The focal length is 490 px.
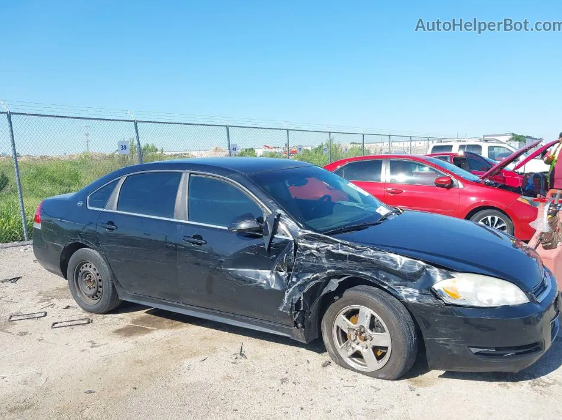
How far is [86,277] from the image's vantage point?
5087 millimetres

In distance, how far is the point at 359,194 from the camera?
190 inches

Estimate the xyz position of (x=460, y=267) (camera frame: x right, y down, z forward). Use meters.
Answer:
(1.21, 0.38, 3.27)

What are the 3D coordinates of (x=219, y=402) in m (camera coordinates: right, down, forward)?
(-0.41, 1.29, 3.27)

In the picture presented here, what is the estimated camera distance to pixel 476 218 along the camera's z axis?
766cm

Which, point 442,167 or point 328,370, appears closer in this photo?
point 328,370

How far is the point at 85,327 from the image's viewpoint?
4726 millimetres

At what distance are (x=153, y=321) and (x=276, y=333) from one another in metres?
1.62

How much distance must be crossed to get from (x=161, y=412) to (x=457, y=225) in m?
2.86

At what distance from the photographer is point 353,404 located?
317 centimetres

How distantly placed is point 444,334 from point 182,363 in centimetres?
202

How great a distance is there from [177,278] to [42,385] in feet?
4.23

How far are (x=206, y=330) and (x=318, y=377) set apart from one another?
4.61 ft

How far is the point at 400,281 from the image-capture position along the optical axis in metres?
3.29

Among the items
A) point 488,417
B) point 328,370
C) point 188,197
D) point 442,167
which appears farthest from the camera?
point 442,167

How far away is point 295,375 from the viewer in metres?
3.60

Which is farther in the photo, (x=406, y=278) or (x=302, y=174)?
(x=302, y=174)

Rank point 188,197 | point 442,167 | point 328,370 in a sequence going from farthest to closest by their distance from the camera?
point 442,167, point 188,197, point 328,370

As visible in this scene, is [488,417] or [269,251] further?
[269,251]

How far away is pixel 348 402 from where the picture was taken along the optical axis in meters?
3.20

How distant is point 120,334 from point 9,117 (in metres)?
5.90

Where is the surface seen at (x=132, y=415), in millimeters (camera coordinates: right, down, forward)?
(-953, 1325, 3141)

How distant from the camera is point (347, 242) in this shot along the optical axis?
3.57 meters
